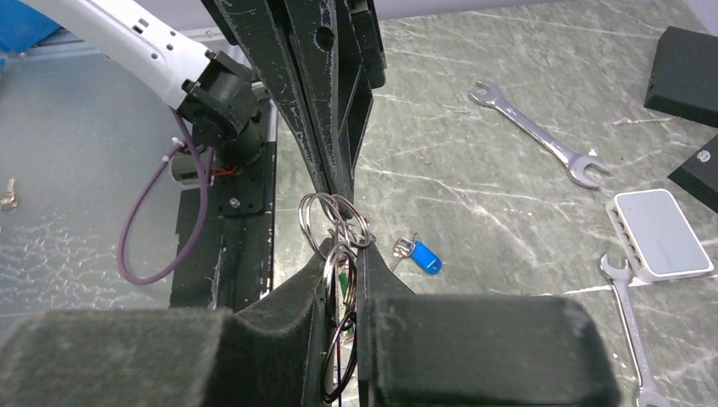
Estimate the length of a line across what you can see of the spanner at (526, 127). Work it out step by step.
Physical size: about 19.3 cm
Edge pixels: (474, 90), (585, 170)
Size in the image = sqrt((585 - 474)^2 + (170 - 90)^2) = 137 px
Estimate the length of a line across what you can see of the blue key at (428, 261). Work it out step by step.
Physical size: about 3.9 cm
Edge pixels: (413, 248), (439, 270)
Size in the image = sqrt((439 - 413)^2 + (270 - 248)^2) = 34 px
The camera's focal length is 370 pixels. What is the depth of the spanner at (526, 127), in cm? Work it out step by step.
Depth = focal length * physical size / size in the image = 370 * 19.3 / 137 = 52.1 cm
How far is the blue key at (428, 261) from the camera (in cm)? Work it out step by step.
Depth = focal length * physical size / size in the image = 370 * 3.9 / 34 = 42.4 cm
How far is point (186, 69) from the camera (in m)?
0.381
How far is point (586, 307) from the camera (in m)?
0.402
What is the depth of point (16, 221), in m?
0.492
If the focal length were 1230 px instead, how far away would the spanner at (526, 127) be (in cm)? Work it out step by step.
Depth = focal length * physical size / size in the image = 1230 * 19.3 / 137 = 173.3 cm
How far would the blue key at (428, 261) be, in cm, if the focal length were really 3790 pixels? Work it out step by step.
Depth = focal length * physical size / size in the image = 3790 * 3.9 / 34 = 434.7 cm
